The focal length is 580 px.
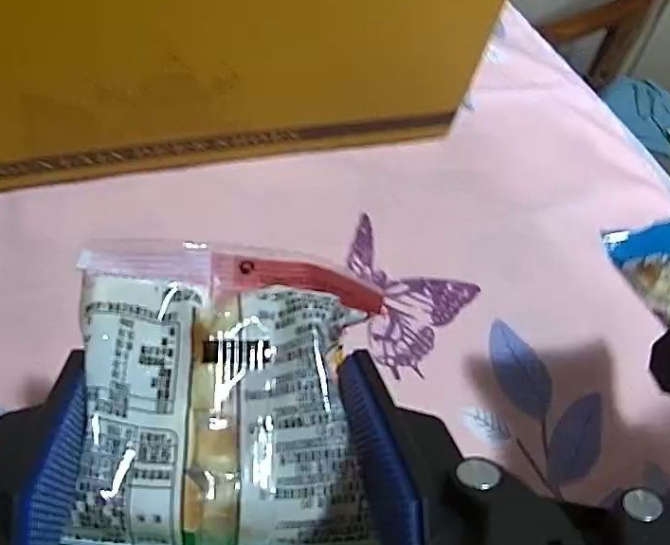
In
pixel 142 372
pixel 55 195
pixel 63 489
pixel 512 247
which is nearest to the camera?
pixel 63 489

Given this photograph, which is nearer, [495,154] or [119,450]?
[119,450]

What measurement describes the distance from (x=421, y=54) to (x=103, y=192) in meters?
0.154

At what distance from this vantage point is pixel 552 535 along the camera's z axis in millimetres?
77

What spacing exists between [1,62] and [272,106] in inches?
4.52

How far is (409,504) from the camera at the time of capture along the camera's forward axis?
8.0 cm

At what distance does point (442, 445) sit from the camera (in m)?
0.095

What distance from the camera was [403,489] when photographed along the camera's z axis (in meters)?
0.083

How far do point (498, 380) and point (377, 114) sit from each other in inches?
5.29

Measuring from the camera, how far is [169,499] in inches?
3.79

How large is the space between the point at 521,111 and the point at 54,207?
272 millimetres

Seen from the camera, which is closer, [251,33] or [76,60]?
[76,60]

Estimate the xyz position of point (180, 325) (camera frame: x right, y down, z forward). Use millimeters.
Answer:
(-31, 11, 115)

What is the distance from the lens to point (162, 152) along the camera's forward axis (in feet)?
0.787

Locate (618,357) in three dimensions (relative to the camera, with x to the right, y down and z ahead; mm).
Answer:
(134, 42, 249)

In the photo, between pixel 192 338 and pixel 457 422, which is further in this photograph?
pixel 457 422

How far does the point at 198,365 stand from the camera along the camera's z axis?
0.368ft

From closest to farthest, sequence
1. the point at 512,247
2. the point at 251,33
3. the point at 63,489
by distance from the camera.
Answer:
the point at 63,489 < the point at 251,33 < the point at 512,247

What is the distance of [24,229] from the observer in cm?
21.6

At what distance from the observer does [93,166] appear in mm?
231

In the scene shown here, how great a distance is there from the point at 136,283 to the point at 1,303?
0.114 m

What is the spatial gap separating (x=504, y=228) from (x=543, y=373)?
0.077 m

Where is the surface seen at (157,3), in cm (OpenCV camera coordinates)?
(-5.8, -9.2, 17.8)
